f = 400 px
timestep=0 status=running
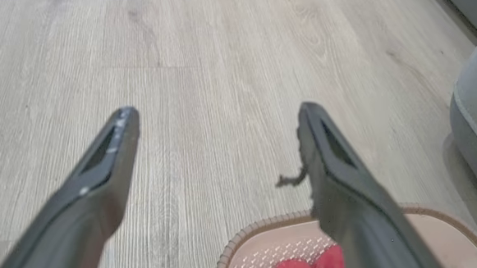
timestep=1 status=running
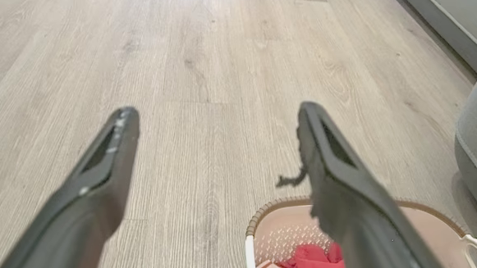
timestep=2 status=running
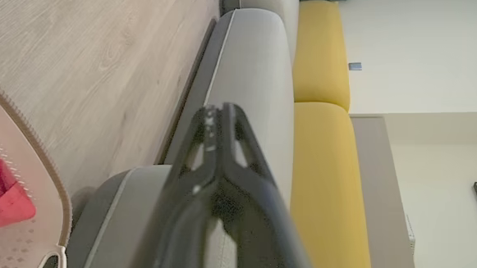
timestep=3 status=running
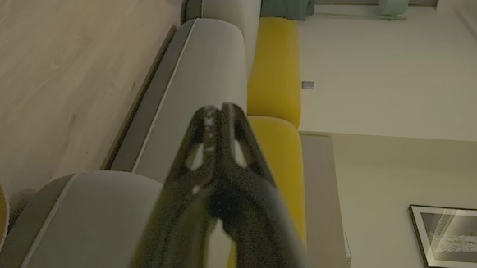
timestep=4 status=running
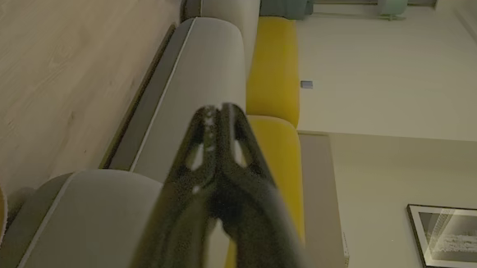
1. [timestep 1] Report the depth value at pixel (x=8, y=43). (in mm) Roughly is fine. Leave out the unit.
988
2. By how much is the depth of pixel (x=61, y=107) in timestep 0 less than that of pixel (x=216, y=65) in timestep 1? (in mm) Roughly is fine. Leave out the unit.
377
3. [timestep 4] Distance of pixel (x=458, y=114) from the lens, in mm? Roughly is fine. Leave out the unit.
2842
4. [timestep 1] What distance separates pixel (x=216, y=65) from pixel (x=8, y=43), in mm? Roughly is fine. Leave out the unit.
543
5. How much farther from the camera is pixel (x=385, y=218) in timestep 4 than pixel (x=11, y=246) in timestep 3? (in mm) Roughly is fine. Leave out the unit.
1871
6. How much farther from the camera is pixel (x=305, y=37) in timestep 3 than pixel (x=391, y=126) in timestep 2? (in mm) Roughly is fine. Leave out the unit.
1025
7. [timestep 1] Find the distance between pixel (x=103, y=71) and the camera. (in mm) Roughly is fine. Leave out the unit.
949
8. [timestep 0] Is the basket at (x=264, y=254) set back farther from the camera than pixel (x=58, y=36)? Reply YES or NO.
NO.
